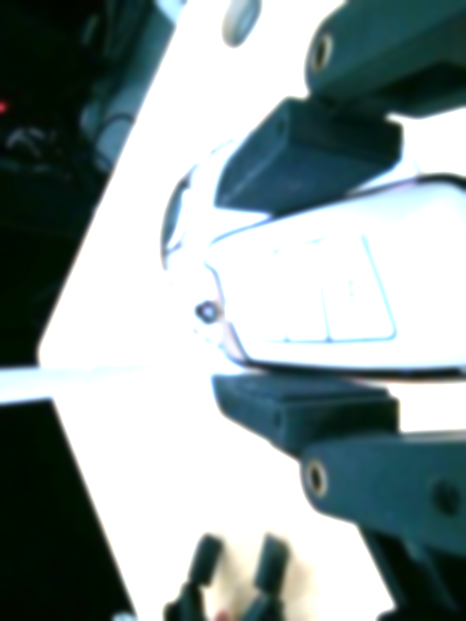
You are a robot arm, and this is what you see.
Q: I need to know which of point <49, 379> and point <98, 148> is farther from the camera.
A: point <98, 148>
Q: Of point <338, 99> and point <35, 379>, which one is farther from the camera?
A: point <35, 379>
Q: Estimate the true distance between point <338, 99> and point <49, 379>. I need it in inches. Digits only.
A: 9.5
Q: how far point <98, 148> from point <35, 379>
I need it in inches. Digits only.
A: 71.8
